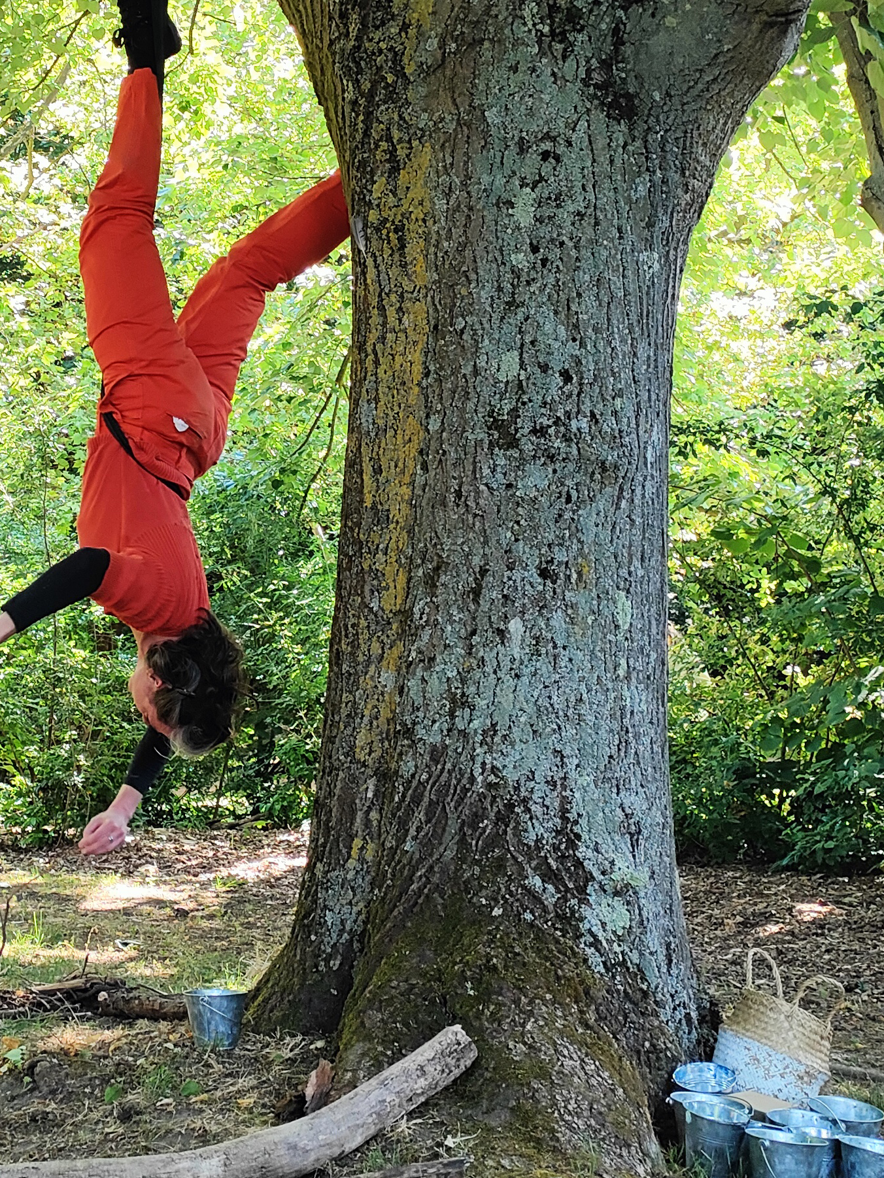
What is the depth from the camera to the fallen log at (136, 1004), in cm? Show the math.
Edges: (96, 1002), (186, 1007)
Real size across the line of sight ≈ 25.7 cm
Size in the image = √((186 - 96)² + (1007 - 1002)²) = 90 px
Focal length ≈ 1700 px
Depth = focal length · real size / size in the image = 1700 · 25.7 / 90 = 485.4 cm
